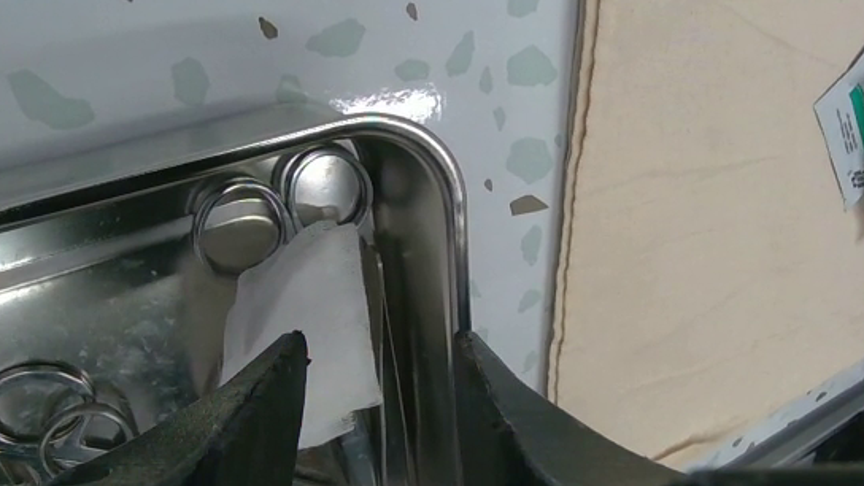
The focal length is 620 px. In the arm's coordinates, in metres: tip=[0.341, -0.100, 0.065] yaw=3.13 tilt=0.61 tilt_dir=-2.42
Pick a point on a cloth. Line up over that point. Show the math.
Cloth: pixel (720, 286)
Going straight down, the gripper lands at: (326, 273)
Offset right in the image ≈ 0.213 m
Offset up in the image ≈ -0.070 m
Image right, in the arm's axes = (cos(yaw), sin(yaw)) = (cos(3.13), sin(3.13)) = (-1.000, 0.012)
Image up, in the arm's axes = (-sin(yaw), cos(yaw)) = (-0.012, -1.000)
Move = offset right × image right + offset up × image up = 0.213 × (-1.000, 0.012) + (-0.070) × (-0.012, -1.000) = (-0.212, 0.073) m
Target = tip + move = (0.341, -0.100) + (-0.212, 0.073) = (0.129, -0.027) m
Distance to move = √((-0.212)² + 0.073²) = 0.224 m
Lined up to begin with (within 0.02 m)? 0.224 ≥ 0.02, so no
